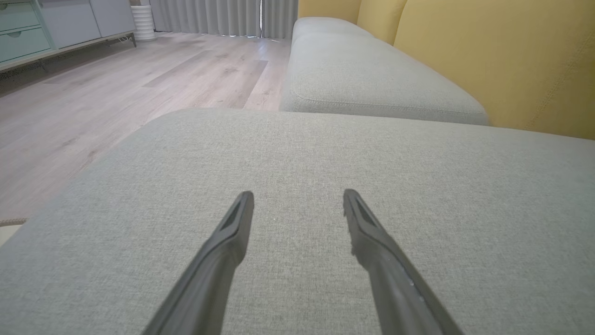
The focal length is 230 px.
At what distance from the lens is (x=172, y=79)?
1620 mm

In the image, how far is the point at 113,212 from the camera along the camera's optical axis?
20.8cm

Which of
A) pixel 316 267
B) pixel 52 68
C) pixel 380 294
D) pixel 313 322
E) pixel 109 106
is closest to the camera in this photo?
pixel 380 294

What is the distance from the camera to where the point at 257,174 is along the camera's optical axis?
0.250 meters

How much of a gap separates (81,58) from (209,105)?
5.828ft

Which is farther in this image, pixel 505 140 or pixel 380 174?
pixel 505 140

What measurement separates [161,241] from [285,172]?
0.133m

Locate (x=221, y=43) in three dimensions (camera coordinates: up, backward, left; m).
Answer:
(1.658, -2.778, 0.943)

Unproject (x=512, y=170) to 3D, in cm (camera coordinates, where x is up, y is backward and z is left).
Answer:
(0.9, -27.1, -26.8)

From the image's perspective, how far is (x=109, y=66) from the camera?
1830mm

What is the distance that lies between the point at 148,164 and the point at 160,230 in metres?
0.114

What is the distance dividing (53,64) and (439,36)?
9.476 feet

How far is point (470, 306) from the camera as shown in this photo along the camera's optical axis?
0.153m

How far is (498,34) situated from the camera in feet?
2.014

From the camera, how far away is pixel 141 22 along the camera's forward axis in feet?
8.419

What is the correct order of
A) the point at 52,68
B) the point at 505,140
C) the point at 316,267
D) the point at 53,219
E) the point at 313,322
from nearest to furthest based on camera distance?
the point at 313,322, the point at 316,267, the point at 53,219, the point at 505,140, the point at 52,68

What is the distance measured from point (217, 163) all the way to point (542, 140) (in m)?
0.518

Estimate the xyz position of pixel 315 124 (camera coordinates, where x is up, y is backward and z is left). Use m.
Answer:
(0.084, -0.361, -0.030)

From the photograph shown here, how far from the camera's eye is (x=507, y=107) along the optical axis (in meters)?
0.576

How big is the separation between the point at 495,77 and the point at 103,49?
327.7 cm

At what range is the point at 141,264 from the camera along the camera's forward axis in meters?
0.169

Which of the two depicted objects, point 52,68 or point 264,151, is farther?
point 52,68

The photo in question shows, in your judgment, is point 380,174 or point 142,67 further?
point 142,67
